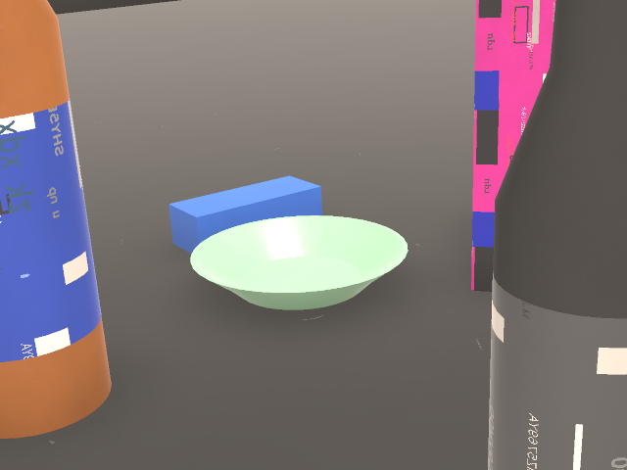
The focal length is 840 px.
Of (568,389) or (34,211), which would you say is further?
(34,211)

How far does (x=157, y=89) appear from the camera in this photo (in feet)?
4.384

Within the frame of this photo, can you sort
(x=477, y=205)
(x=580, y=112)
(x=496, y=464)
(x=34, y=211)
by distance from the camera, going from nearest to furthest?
1. (x=580, y=112)
2. (x=496, y=464)
3. (x=34, y=211)
4. (x=477, y=205)

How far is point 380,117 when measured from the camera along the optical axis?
105.0 cm

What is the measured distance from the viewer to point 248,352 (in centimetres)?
46.3

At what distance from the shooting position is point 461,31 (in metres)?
1.900

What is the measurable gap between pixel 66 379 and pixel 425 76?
1.028 m

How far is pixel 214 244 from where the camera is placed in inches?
22.49

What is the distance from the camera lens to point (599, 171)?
0.216 metres

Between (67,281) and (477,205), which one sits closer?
(67,281)

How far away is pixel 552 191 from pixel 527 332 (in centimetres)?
4.2

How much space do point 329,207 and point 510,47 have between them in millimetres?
267

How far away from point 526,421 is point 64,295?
22.7 cm

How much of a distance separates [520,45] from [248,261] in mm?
230

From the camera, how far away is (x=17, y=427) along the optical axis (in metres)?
0.391

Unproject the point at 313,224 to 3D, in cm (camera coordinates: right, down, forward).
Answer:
(0.0, -0.7, 60.5)

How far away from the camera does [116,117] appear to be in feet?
3.700

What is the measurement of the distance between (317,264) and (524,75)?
0.616 feet

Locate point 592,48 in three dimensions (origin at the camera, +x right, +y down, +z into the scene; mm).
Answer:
(72, -48, 216)

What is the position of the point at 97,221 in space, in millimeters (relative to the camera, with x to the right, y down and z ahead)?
(-181, -11, 700)

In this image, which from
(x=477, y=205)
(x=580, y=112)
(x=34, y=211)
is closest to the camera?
(x=580, y=112)

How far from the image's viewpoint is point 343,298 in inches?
20.23

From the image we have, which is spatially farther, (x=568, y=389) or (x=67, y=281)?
(x=67, y=281)
